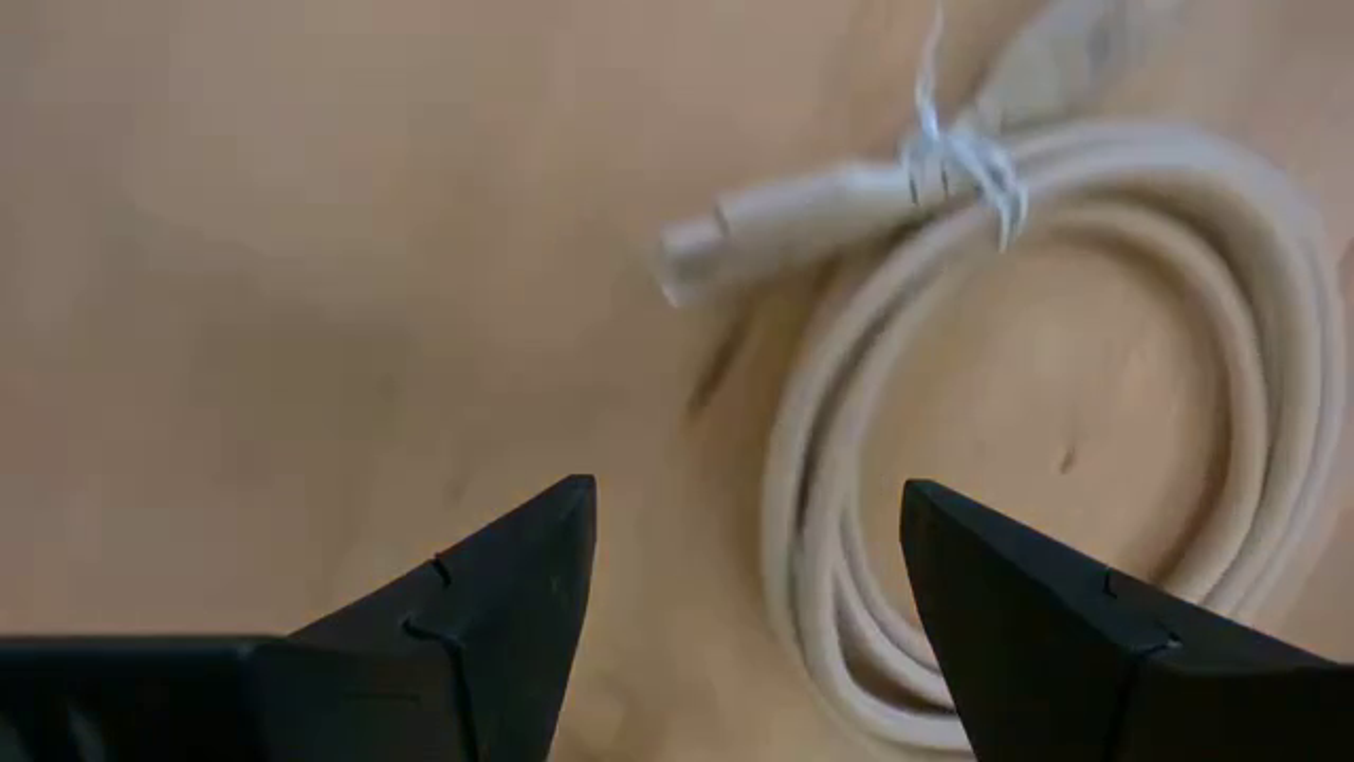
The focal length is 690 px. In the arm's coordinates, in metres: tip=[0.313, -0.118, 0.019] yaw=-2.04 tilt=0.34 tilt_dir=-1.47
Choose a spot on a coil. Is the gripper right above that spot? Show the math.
Coil: pixel (815, 487)
Where the gripper would land: (695, 461)
Gap right in the picture ≈ 0.019 m
Gap up in the picture ≈ -0.003 m
Picture right, in the arm's axes = (cos(yaw), sin(yaw)) = (cos(-2.04), sin(-2.04)) = (-0.452, -0.892)
Picture up, in the arm's axes = (-sin(yaw), cos(yaw)) = (0.892, -0.452)
Move = gap right · picture right + gap up · picture up = 0.019 · (-0.452, -0.892) + (-0.003) · (0.892, -0.452) = (-0.011, -0.016) m
Goal = tip + move = (0.313, -0.118) + (-0.011, -0.016) = (0.302, -0.134) m
Distance to move = √((-0.011)² + (-0.016)²) = 0.019 m
Lined up (within 0.02 m)? 0.019 < 0.02, so yes
